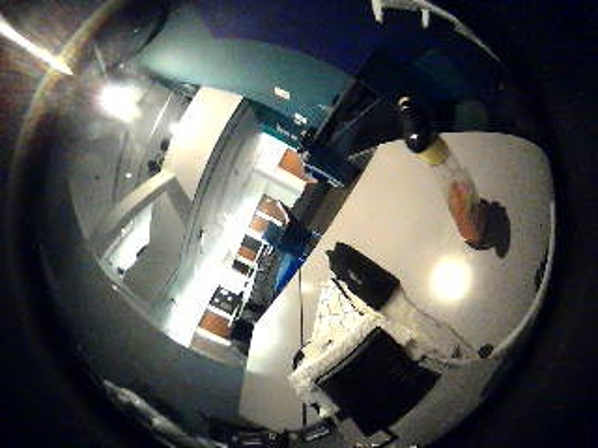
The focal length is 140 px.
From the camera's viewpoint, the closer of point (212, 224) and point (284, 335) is point (284, 335).
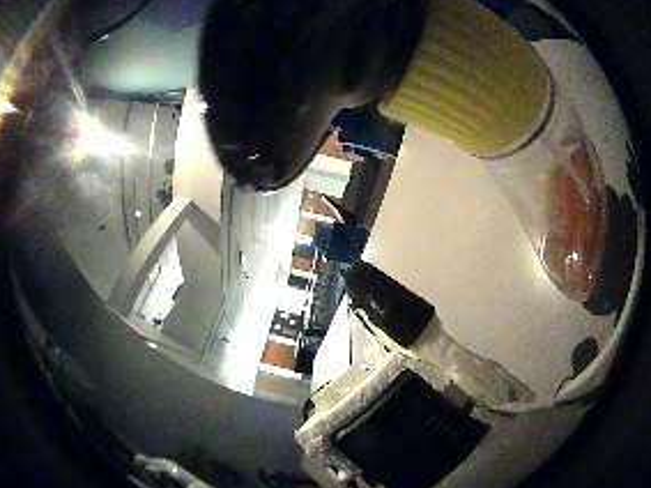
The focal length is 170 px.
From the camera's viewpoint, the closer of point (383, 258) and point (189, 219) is point (383, 258).
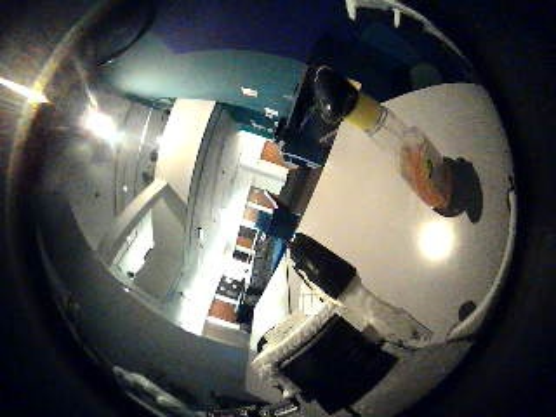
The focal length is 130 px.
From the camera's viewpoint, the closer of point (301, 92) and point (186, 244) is point (301, 92).
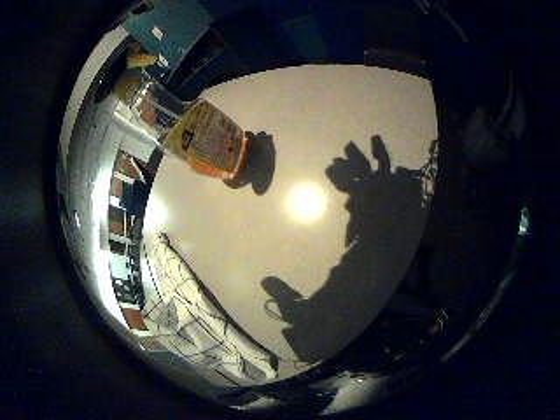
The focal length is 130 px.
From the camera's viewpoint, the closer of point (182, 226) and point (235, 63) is point (182, 226).
